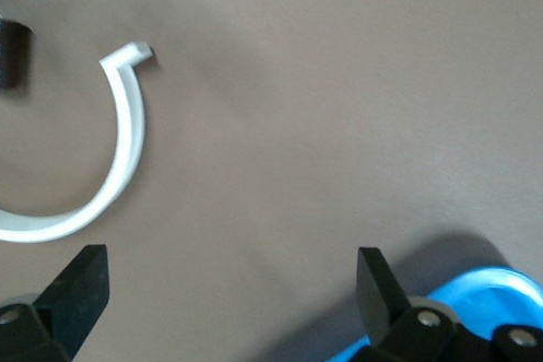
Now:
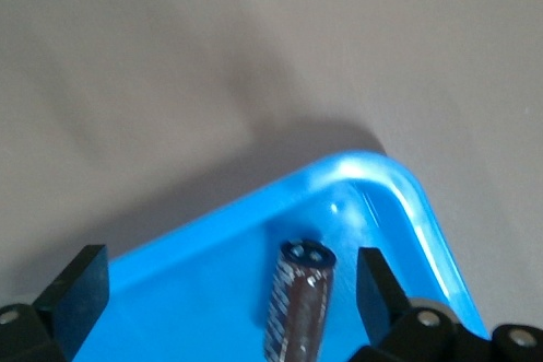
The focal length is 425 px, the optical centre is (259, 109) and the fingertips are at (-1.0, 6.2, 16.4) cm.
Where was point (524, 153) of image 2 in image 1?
out of view
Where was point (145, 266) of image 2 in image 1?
out of view
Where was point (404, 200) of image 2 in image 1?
[531, 300]
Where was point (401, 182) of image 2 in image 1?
[526, 287]
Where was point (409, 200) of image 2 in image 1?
[535, 300]
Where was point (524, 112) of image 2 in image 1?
out of view
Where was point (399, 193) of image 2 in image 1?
[525, 295]
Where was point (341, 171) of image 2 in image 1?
[474, 282]
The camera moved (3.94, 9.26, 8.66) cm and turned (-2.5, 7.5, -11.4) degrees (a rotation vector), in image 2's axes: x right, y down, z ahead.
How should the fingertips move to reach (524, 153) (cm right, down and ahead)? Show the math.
Same point in image 1: out of view, so can't triangulate
Depth by eye ~ 22.8 cm
Right of the camera ~ 14.4 cm
Down from the camera ~ 2.4 cm
Offset = (right, down, depth) - fingertips = (14.4, 2.4, 22.8) - (-1.0, 6.2, 16.4) = (15.4, -3.8, 6.4) cm
Is that point where the fingertips would close? no
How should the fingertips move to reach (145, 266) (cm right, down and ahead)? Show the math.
Same point in image 1: out of view, so can't triangulate
Depth by eye ~ 19.4 cm
Right of the camera = (x - centre x) * depth / focal length = (145 - 259) * 19.4 / 425 = -5.2 cm
Down from the camera = (y - centre y) * depth / focal length = (266 - 109) * 19.4 / 425 = 7.2 cm
Offset = (right, down, depth) - fingertips = (-5.2, 7.2, 19.4) - (-1.0, 6.2, 16.4) = (-4.2, 1.0, 3.0) cm
Is that point where the fingertips would close? no
